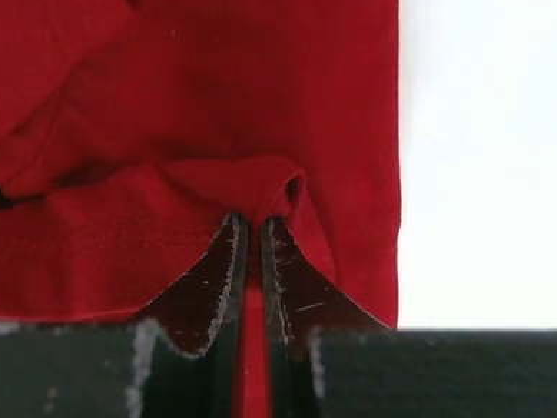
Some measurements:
lens-to-spot at pixel (12, 311) distance: 162 millimeters
lens-to-spot at pixel (244, 43) distance: 157 millimeters
lens-to-spot at pixel (488, 135) distance: 175 millimeters
lens-to-spot at pixel (342, 183) distance: 173 millimeters
lens-to-spot at pixel (511, 244) distance: 193 millimeters
lens-to-spot at pixel (76, 241) distance: 171 millimeters
depth reading for the spot at pixel (19, 285): 168 millimeters
